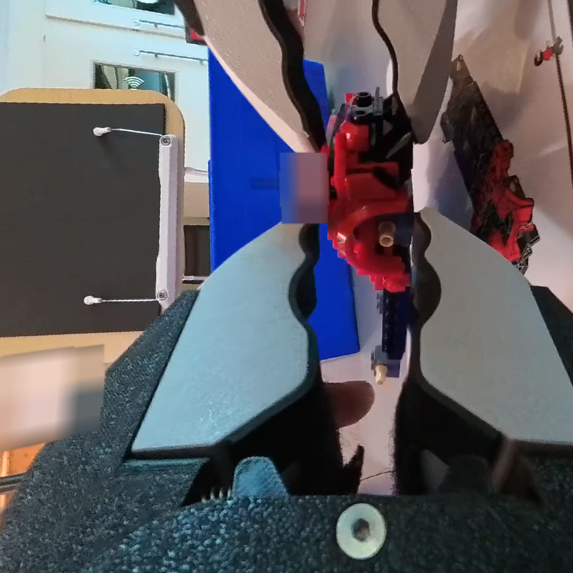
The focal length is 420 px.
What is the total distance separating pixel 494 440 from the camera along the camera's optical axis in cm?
6.2

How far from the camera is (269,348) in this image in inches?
3.26

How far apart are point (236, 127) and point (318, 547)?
319mm

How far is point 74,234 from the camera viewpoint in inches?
21.88

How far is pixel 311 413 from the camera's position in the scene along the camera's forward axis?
76 mm

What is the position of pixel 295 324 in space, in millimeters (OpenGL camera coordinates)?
(3, -7, -86)

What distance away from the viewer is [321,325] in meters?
0.310

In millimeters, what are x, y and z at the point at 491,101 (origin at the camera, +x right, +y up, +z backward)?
(76, 69, -137)

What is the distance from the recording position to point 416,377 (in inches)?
2.83

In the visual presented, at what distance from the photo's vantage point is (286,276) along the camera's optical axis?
0.099 meters

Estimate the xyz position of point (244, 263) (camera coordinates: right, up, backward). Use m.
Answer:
(-0.009, 0.006, -0.105)

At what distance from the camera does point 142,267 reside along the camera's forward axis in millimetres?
545

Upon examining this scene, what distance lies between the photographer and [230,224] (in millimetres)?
309
